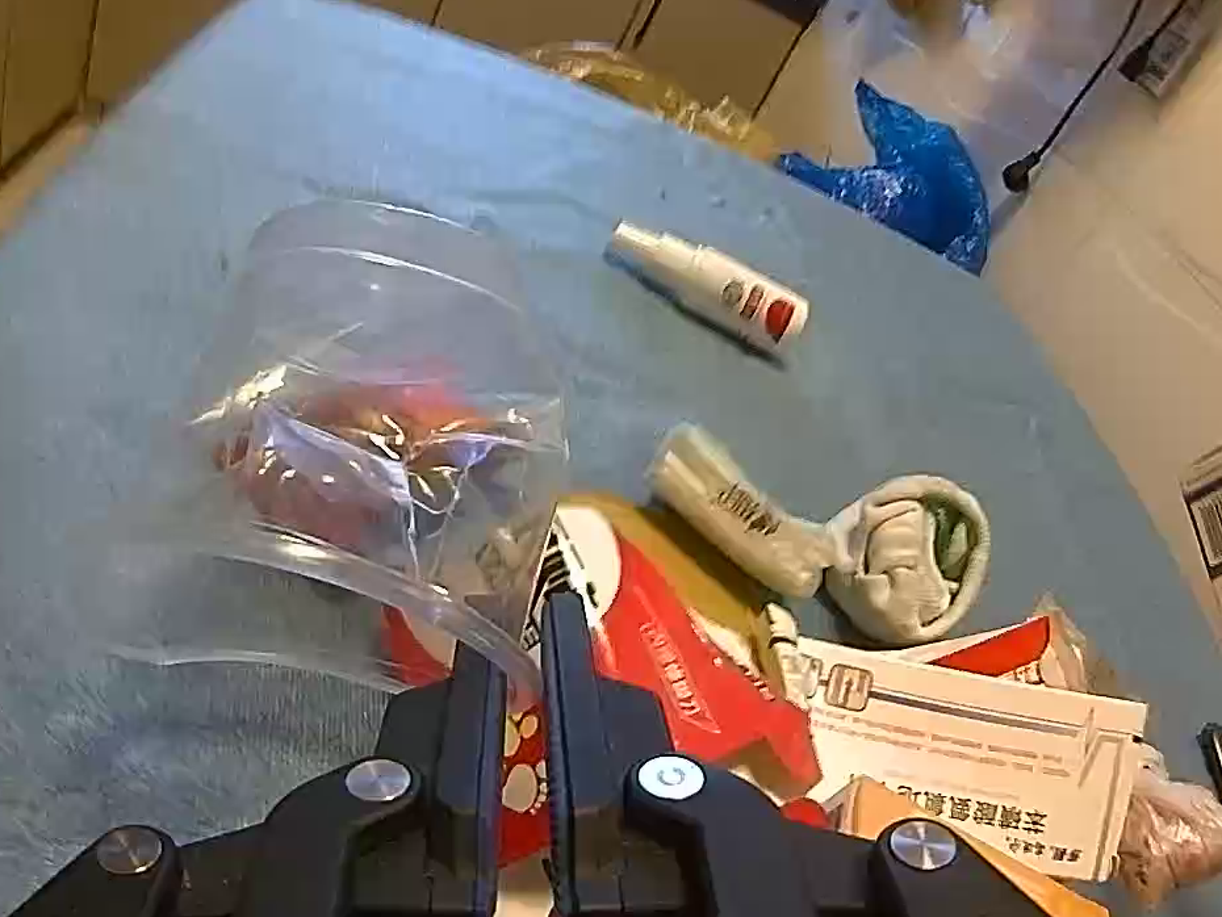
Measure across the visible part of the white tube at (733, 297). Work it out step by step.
True span: about 9.8 cm
Opposite edges: (613, 231), (799, 333)
Span in pixels = sqrt((799 - 613)^2 + (333 - 231)^2) = 212 px
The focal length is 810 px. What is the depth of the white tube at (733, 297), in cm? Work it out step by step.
Depth = focal length * true span / span in pixels = 810 * 9.8 / 212 = 37.4 cm
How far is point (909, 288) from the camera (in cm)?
55.3
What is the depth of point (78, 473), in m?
0.180
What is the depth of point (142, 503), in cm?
18.1
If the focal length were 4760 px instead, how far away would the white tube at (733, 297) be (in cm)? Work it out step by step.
Depth = focal length * true span / span in pixels = 4760 * 9.8 / 212 = 220.0 cm
